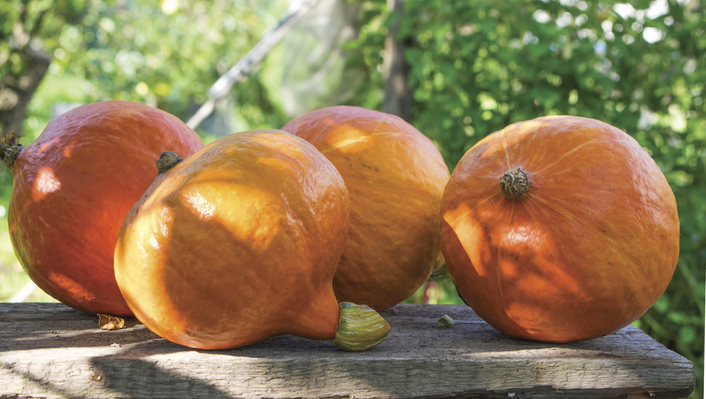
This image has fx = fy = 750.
the pumpkin @ 242,247 camera depth (mm)	623
lens-to-pumpkin stem @ 359,327 distance (mm)	698
the point at 608,296 to the dark red pumpkin @ 560,228 straight line (mm)	78
estimated depth of the dark red pumpkin @ 560,228 (mm)	695
